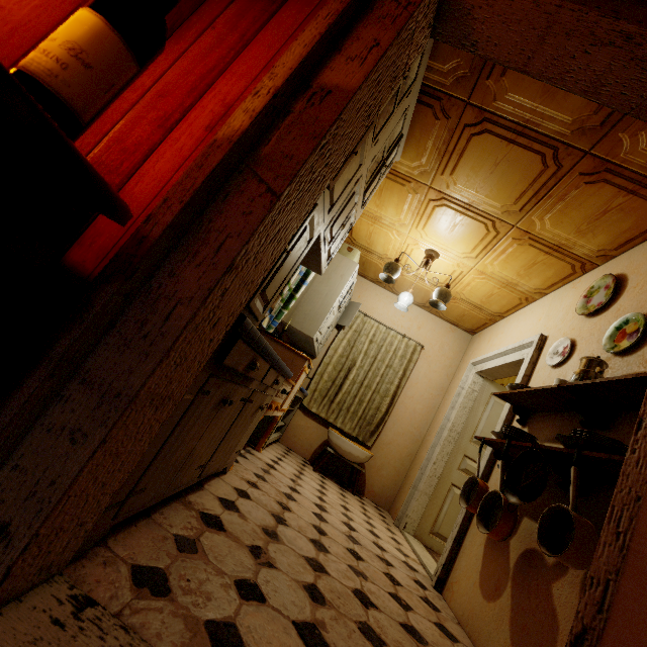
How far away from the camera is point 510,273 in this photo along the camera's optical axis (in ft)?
11.3

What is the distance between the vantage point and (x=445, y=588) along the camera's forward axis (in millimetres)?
2416

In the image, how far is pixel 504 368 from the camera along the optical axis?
360 centimetres

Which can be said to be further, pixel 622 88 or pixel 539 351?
pixel 539 351

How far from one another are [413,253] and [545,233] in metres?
1.51

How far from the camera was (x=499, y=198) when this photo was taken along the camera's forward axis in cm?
271

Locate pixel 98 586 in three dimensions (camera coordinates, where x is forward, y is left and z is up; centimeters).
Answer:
(85, 59, -69)

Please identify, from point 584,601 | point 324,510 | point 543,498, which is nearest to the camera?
point 584,601

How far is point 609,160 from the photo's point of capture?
2.04 metres

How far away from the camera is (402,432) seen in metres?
4.79

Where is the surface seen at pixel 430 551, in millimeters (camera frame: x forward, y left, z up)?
(3635, -1198, -2561)

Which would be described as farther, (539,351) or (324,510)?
(539,351)

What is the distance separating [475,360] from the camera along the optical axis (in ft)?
13.9

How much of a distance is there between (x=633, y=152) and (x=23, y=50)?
112 inches

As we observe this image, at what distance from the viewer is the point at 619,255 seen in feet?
8.47

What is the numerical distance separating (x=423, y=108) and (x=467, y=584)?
3.39m

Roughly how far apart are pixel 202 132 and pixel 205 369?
2.34 feet

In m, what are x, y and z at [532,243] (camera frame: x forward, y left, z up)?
(2.94, -1.90, 0.73)

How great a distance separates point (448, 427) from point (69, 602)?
400 cm

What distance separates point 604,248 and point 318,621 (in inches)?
125

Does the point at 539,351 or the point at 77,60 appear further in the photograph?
the point at 539,351

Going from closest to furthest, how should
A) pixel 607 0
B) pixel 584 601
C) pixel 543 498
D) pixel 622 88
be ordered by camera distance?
pixel 584 601, pixel 607 0, pixel 622 88, pixel 543 498

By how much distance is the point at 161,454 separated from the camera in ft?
3.37
